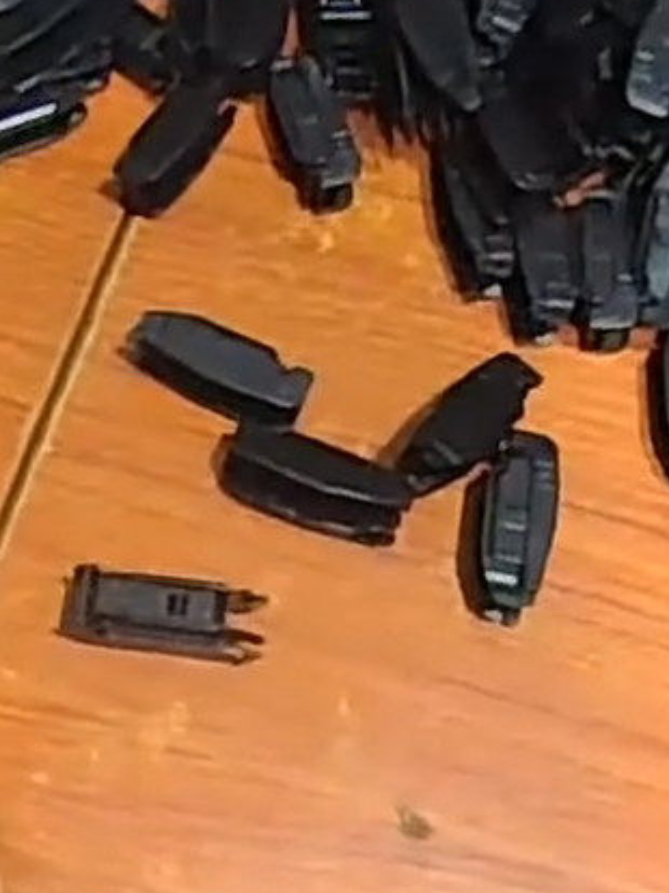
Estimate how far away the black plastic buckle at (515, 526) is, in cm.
36.3
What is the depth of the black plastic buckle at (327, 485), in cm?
36.6
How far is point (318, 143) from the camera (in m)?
0.408
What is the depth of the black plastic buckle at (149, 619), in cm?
35.0
